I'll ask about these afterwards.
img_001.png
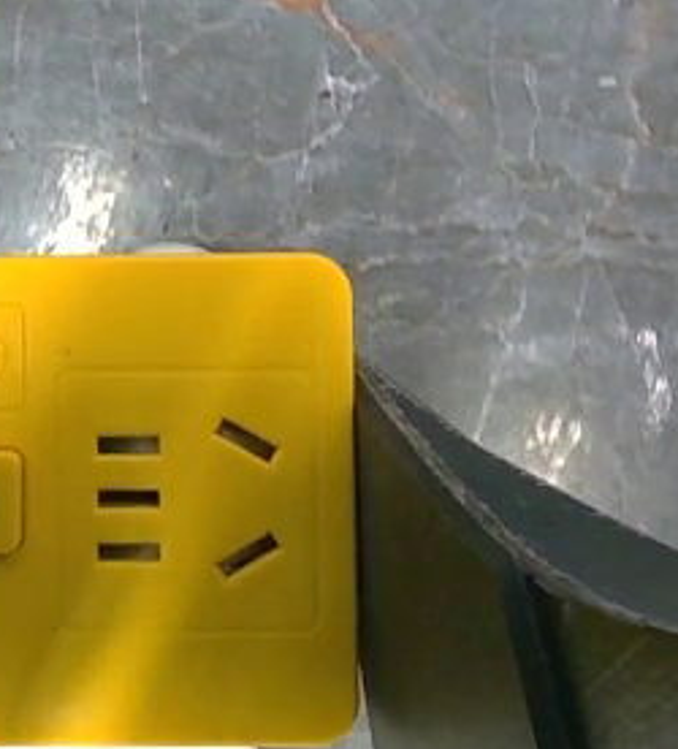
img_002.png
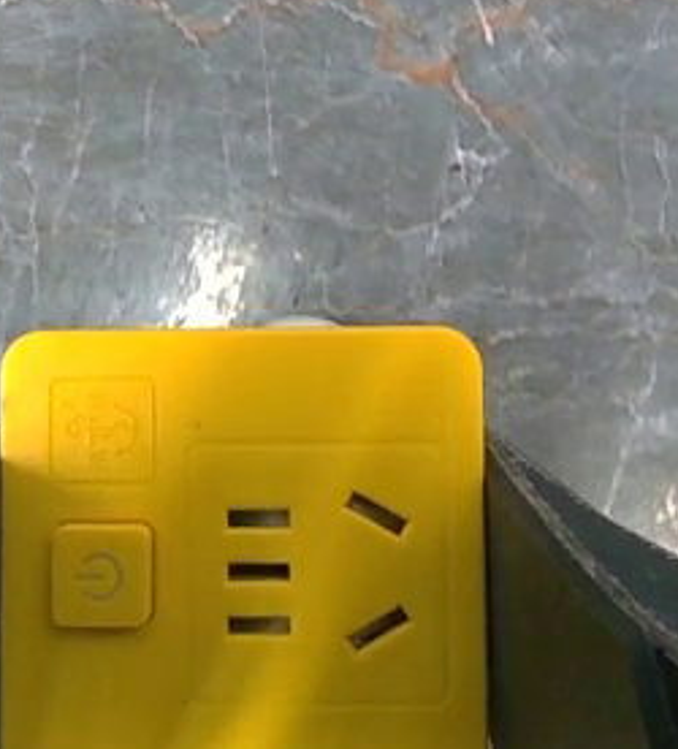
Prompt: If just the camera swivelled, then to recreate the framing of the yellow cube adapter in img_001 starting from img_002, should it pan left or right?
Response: right

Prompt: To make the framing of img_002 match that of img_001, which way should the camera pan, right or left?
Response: right

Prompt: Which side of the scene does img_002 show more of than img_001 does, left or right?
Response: left

